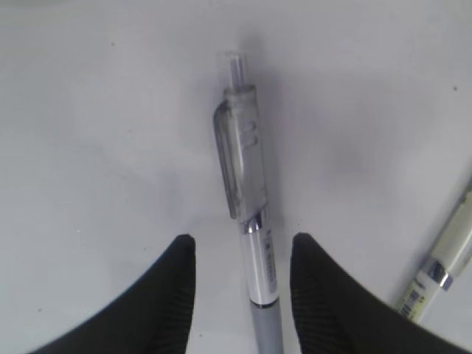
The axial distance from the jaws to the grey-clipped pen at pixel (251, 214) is 1.4 centimetres.
